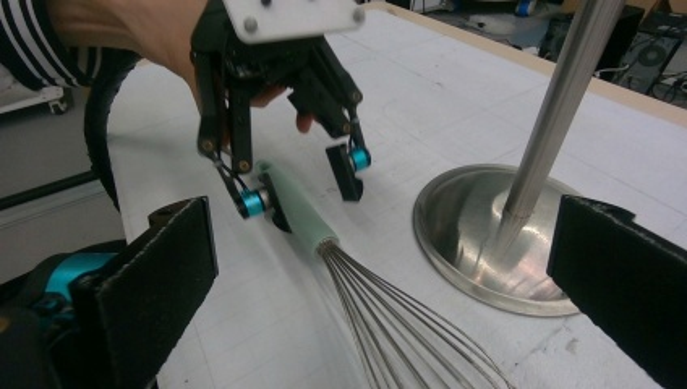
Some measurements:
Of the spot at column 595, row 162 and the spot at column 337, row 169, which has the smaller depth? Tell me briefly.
That's the spot at column 337, row 169.
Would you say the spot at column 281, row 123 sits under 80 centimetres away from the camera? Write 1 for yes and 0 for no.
1
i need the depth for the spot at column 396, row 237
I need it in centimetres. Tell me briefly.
26.4 centimetres.
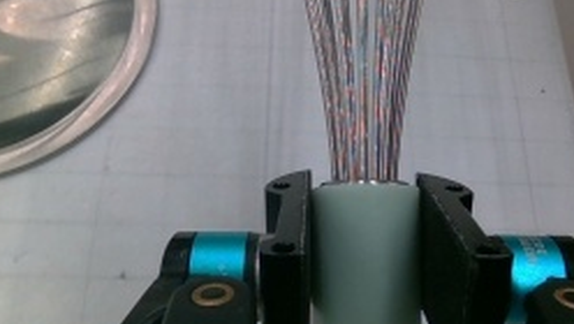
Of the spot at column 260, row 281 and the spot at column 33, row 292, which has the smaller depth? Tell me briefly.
That's the spot at column 260, row 281.
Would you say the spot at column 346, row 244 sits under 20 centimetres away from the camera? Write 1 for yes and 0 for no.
1
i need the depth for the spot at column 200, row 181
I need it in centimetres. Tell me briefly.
19.4 centimetres.
